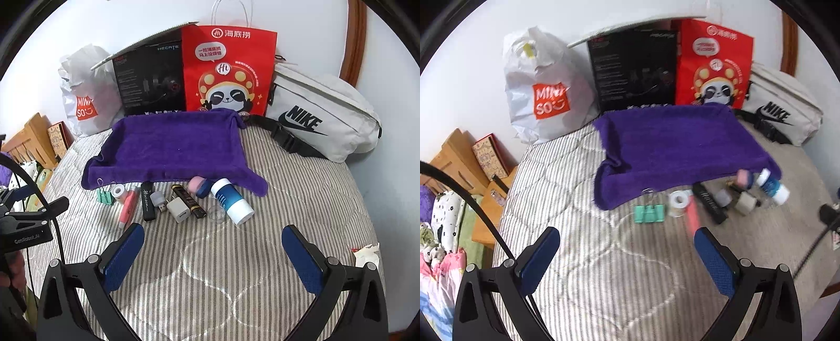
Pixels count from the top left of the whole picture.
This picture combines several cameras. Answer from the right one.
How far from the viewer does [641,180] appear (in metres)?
0.249

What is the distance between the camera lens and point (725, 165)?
237 millimetres

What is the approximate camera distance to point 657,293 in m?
0.167

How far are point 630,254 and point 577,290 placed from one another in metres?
0.092

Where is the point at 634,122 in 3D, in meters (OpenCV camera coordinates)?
(0.019, -0.142, 0.373)

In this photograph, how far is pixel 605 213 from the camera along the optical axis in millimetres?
249

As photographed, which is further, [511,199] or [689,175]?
[511,199]

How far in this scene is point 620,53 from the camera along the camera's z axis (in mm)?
286

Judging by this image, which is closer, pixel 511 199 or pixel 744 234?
pixel 744 234

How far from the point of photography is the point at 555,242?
0.313 feet

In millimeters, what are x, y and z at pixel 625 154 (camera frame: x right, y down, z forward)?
(-4, -54, 318)

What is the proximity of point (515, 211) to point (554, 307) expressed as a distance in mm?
205

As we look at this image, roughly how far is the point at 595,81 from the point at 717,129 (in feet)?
1.073

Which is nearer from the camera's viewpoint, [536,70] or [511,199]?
[536,70]

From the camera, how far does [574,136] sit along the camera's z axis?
39.4cm

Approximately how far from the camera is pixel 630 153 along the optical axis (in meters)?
0.318

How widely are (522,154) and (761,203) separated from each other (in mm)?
834
